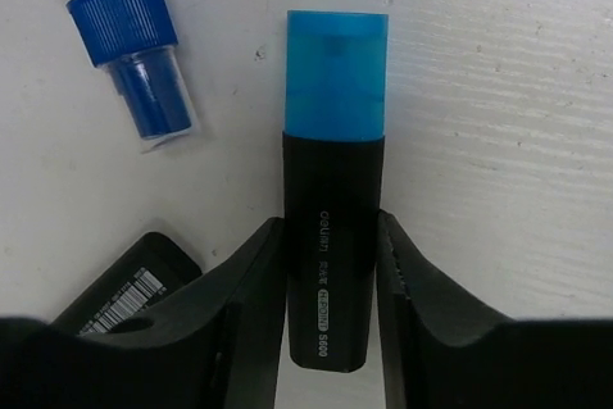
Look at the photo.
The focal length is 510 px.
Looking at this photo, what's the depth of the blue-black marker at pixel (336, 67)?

12.1 cm

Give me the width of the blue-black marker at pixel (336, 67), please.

2.5 cm

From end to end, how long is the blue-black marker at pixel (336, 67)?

9.7 cm

